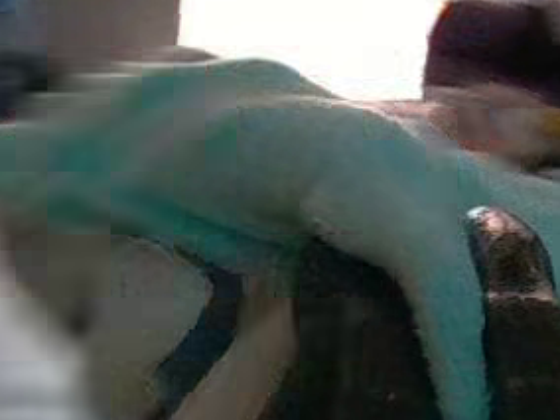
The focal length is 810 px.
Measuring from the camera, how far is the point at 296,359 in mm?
69

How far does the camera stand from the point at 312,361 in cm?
6.7

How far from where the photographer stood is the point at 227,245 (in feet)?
0.38

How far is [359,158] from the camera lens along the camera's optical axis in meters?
0.09

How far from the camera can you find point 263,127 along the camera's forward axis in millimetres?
110

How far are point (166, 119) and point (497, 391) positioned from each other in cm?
7.8

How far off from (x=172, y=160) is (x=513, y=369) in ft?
0.24

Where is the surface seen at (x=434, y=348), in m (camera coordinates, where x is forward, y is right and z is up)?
(0.067, 0.013, -0.012)

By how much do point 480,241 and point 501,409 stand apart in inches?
0.93

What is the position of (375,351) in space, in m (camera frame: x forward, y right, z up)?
(0.066, 0.008, -0.012)

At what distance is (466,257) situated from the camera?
0.08m

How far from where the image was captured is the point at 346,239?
0.08m

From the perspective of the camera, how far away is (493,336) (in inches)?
2.64

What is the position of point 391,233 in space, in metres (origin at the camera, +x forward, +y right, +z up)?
(0.080, 0.011, -0.002)

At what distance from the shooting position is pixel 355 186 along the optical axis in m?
0.09
